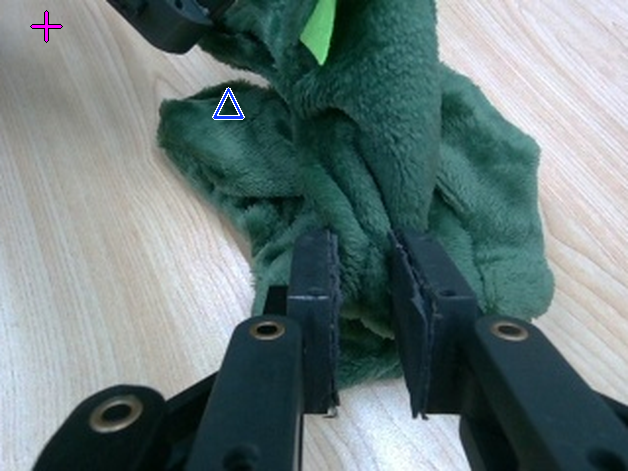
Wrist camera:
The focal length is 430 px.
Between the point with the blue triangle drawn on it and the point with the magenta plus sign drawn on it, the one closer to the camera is the point with the blue triangle drawn on it.
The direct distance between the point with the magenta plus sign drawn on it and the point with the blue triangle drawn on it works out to 143 mm.
